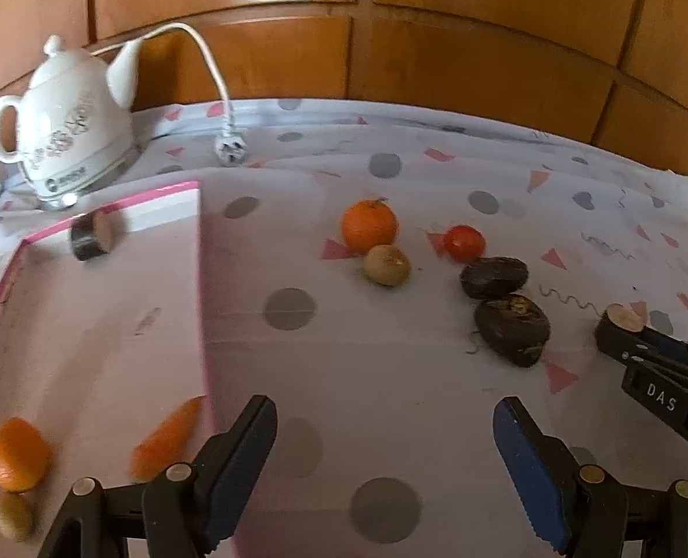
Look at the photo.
1. Depth estimate for the spot at (336,508), please. Tell me briefly.
12.6 centimetres, roughly.
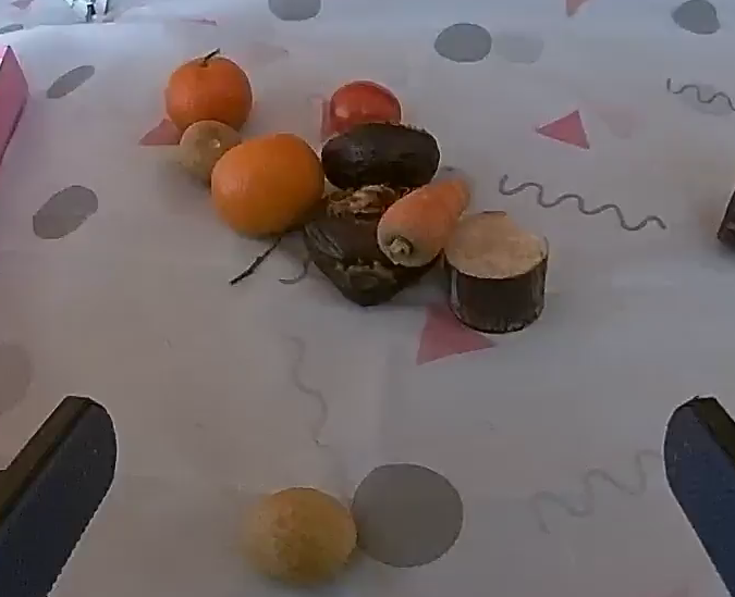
2. Depth estimate for the spot at (510,249), please. Tell me briefly.
20.2 centimetres, roughly.
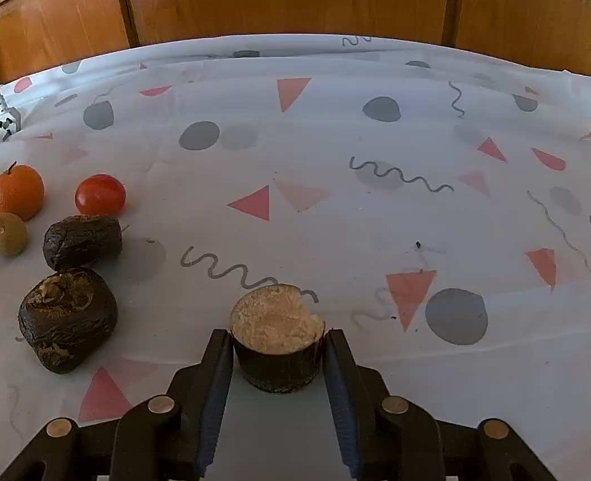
3. Depth estimate for the spot at (106,29), please. Tell me briefly.
31.9 centimetres, roughly.
